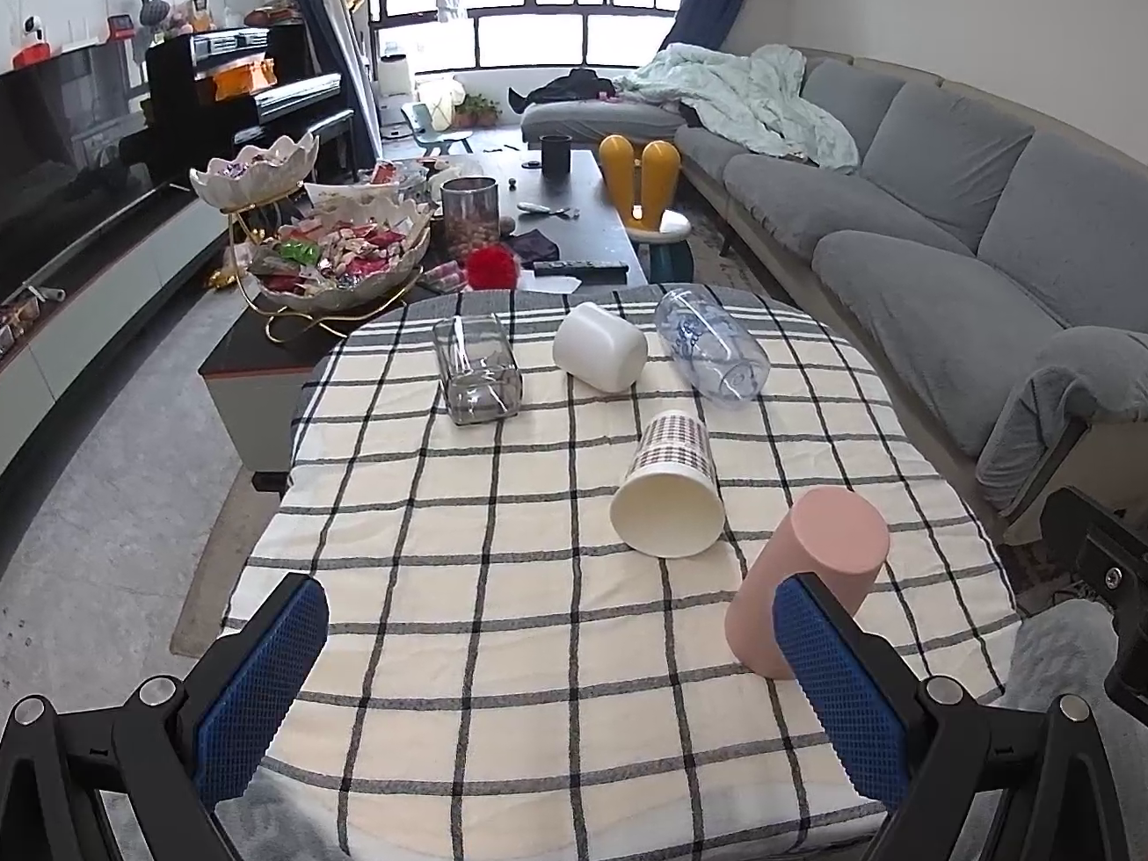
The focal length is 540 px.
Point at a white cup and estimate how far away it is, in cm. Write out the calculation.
Position in the image: (601, 358)
Endpoints: (560, 326), (640, 372)
Apparent span = √((640 − 560)² + (372 − 326)²) = 92 px
Physical span ≈ 8.2 cm
Depth = focal length × physical span ÷ apparent span = 540 × 8.2 ÷ 92 = 48.1 cm
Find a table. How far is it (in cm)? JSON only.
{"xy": [522, 707], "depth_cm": 27.8}
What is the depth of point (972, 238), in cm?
120.8
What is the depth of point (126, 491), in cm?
104.7
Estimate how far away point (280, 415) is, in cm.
74.8
